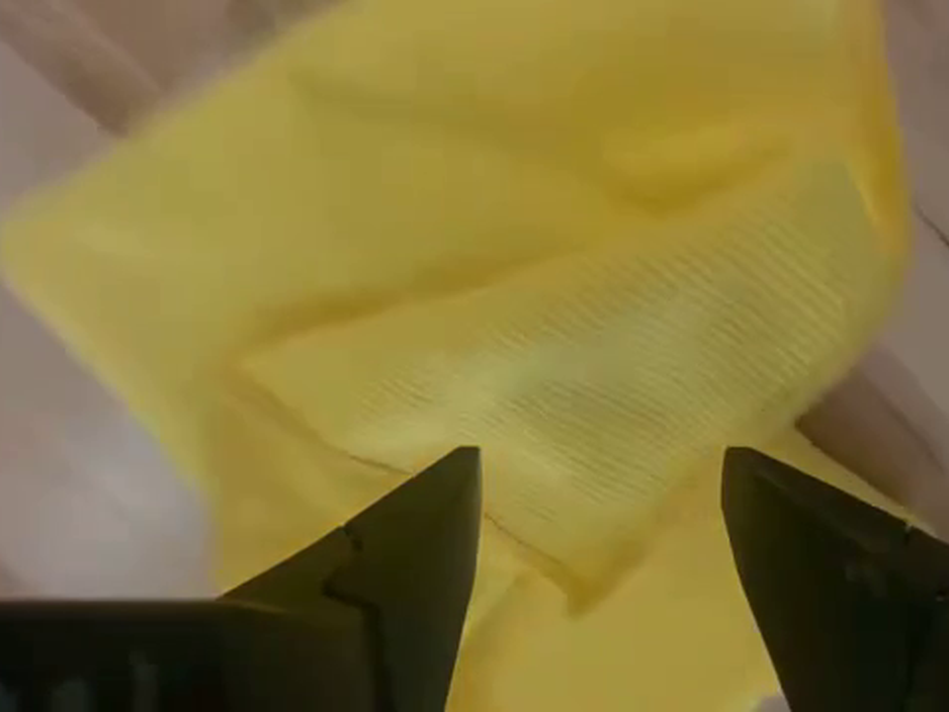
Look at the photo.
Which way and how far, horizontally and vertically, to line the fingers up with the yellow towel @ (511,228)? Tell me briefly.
0.7 in left and 1.3 in up in the tool frame.
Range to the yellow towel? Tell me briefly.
Approximately 5.3 in.
